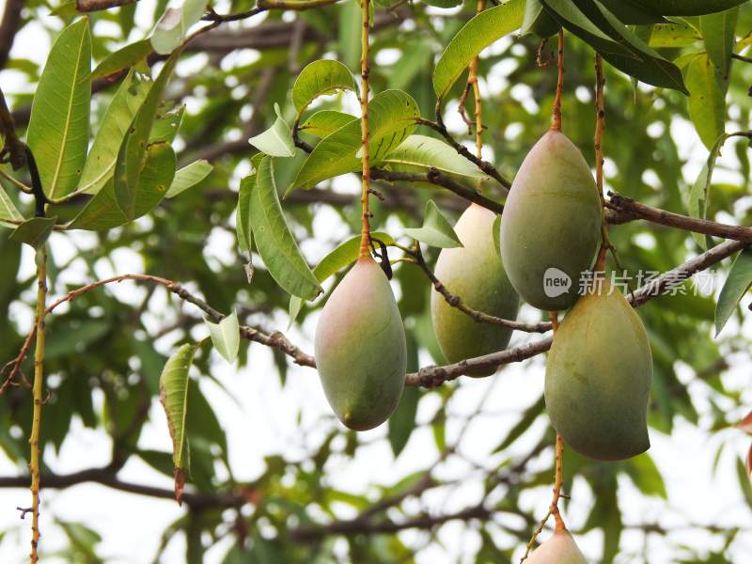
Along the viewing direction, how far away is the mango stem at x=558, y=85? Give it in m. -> The depth is 1.023 meters.
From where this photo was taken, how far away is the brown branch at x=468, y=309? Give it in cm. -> It's about 113.2 centimeters away.
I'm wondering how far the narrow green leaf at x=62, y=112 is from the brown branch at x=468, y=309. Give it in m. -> Just about 0.321 meters.
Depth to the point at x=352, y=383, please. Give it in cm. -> 98.4 centimeters or so.
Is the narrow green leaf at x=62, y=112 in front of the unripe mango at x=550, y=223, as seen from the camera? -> no
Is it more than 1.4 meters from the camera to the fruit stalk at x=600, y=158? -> no
